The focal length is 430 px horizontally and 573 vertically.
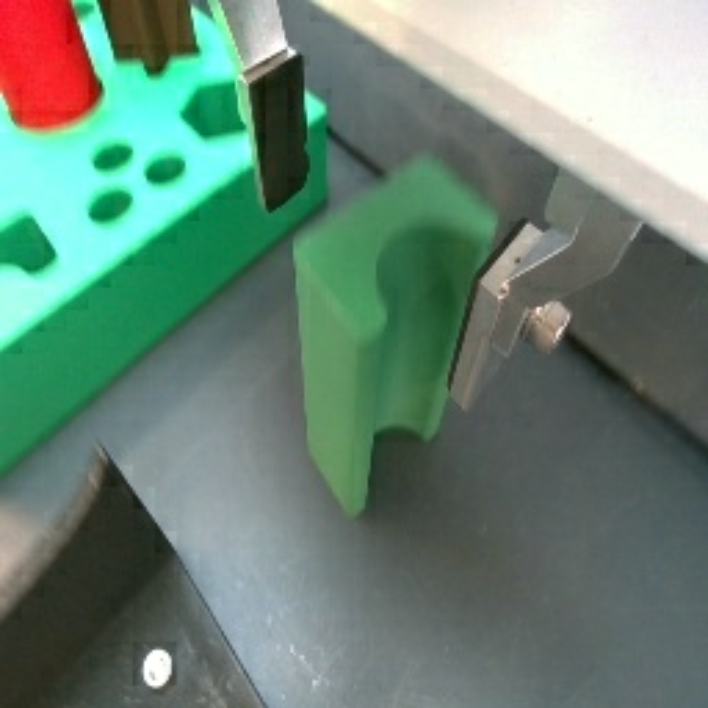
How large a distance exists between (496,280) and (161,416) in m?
0.175

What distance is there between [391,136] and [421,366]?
0.517ft

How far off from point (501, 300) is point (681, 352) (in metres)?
0.164

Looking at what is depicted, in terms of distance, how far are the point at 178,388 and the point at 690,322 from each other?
258 millimetres

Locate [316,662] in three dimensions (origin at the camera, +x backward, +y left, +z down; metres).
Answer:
(-0.170, 0.012, 0.092)

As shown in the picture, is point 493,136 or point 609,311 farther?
point 493,136

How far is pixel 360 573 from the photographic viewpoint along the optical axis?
0.186 meters

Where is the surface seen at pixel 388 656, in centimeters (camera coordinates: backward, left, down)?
(-17.2, -1.7, 9.1)

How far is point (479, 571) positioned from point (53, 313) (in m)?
0.204

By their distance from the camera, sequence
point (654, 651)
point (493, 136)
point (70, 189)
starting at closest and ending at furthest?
point (654, 651) < point (70, 189) < point (493, 136)

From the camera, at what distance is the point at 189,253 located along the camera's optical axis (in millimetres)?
228

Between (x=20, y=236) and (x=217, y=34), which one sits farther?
(x=217, y=34)

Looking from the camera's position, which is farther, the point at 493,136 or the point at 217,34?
the point at 217,34

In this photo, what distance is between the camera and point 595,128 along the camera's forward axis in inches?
2.57

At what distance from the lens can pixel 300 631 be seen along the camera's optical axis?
175 millimetres

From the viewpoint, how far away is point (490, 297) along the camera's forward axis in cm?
11.0

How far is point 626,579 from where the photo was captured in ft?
0.613

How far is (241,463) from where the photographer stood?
0.682ft

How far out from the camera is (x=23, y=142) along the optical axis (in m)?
0.237

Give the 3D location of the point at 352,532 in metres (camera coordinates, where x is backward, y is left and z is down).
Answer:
(-0.194, -0.003, 0.060)

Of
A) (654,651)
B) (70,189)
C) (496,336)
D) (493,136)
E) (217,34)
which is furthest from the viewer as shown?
(217,34)

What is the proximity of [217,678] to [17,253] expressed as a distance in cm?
18.6

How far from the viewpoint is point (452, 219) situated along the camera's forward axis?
0.456 feet
